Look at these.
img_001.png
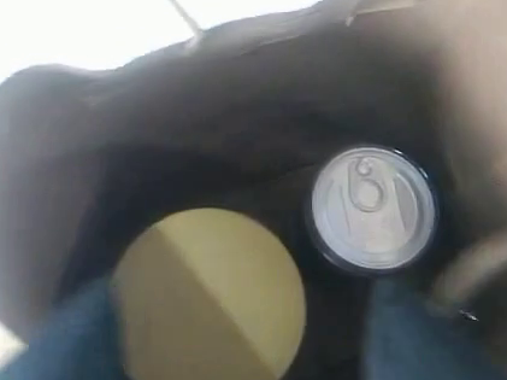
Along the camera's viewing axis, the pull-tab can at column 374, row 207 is 33 centimetres out.
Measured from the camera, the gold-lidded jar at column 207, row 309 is 28 centimetres away.
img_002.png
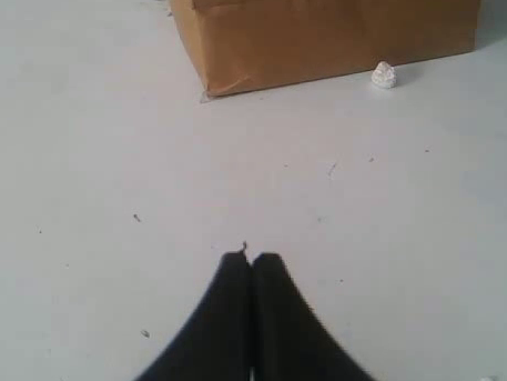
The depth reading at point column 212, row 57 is 37 centimetres.
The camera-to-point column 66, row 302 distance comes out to 29 centimetres.
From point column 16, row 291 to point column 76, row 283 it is 3 centimetres.
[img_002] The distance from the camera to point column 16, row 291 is 30 centimetres.
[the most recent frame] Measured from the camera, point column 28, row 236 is 32 centimetres away.
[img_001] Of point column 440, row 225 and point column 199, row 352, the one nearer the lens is point column 199, row 352.
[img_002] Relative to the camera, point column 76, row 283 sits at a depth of 30 centimetres.
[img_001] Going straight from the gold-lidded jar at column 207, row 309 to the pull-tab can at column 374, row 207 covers 11 centimetres.
